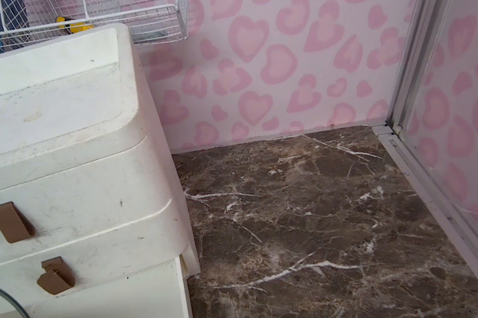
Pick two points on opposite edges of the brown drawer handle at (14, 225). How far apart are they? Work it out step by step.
Real size ≈ 3.4 cm
Edge pixels: (1, 204), (23, 239)
Size in pixels = √((23 − 1)² + (239 − 204)²) = 41 px
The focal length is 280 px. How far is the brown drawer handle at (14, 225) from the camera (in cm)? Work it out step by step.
Depth = focal length × real size ÷ size in pixels = 280 × 3.4 ÷ 41 = 23.2 cm
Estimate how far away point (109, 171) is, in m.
0.243
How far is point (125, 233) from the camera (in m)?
0.291
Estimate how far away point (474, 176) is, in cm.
43.8
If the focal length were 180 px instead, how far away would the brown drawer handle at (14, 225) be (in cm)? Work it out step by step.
Depth = focal length × real size ÷ size in pixels = 180 × 3.4 ÷ 41 = 14.9 cm
